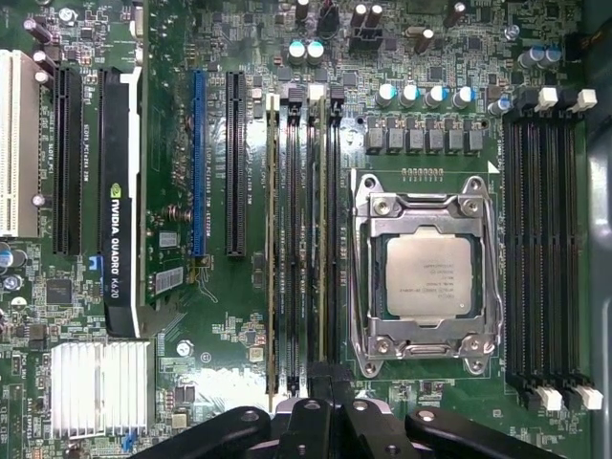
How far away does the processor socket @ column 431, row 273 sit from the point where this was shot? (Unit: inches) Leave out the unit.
7.4
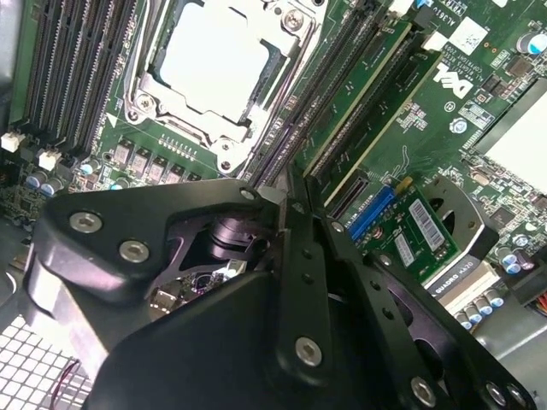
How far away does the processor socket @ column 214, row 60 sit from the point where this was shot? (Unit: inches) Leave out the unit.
6.2
